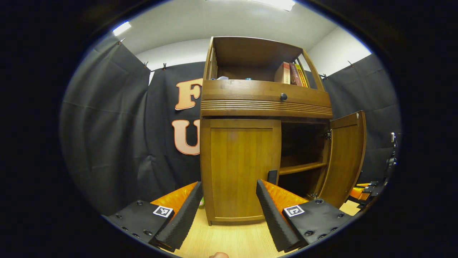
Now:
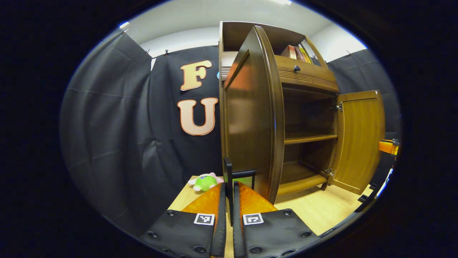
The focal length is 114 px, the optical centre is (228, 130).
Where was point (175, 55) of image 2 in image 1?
[172, 70]
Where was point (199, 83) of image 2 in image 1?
[193, 103]
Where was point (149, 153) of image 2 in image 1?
[144, 167]
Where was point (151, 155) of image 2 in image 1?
[146, 168]
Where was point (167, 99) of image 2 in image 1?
[162, 117]
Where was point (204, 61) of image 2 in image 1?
[199, 78]
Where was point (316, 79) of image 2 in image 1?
[306, 107]
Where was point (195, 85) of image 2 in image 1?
[189, 105]
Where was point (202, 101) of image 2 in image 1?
[195, 122]
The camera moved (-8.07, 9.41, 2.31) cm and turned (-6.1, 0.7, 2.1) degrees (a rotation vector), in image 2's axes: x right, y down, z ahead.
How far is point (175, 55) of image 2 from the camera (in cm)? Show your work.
Same point in image 1: (172, 70)
Lens distortion: too large to triangulate
Depth ≈ 90.7 cm
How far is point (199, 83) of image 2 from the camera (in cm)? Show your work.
Same point in image 1: (193, 103)
Lens distortion: too large to triangulate
Depth ≈ 87.5 cm
